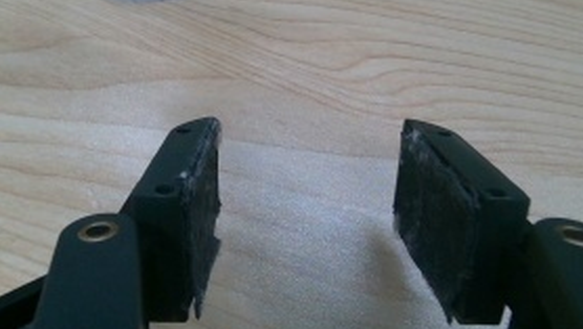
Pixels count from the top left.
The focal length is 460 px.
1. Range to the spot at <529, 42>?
That's 15 centimeters.
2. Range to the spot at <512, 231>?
That's 7 centimeters.
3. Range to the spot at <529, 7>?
That's 16 centimeters.
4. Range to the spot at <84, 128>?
That's 13 centimeters.
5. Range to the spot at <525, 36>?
That's 15 centimeters.
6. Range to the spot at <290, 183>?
That's 13 centimeters.
